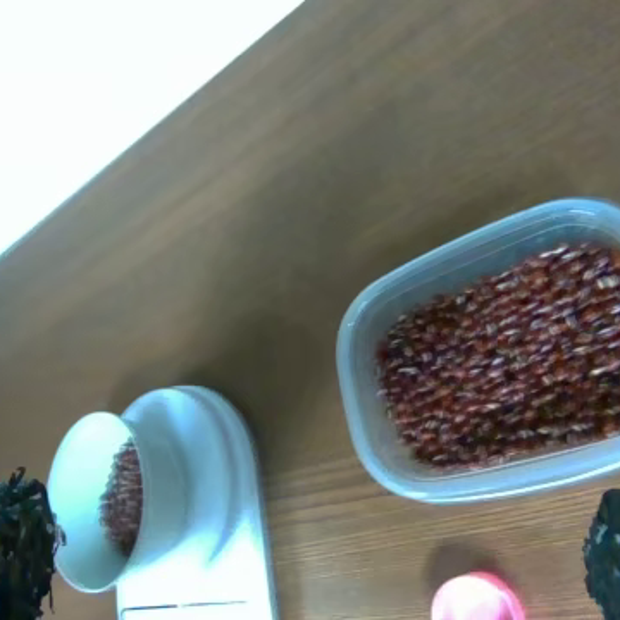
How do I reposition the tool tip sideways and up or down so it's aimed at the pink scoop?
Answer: right: 8.0 centimetres; down: 19.8 centimetres
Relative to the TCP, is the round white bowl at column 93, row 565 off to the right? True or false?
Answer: false
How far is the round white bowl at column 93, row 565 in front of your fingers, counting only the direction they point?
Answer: around 21.4 centimetres
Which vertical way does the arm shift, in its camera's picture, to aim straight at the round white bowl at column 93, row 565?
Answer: down
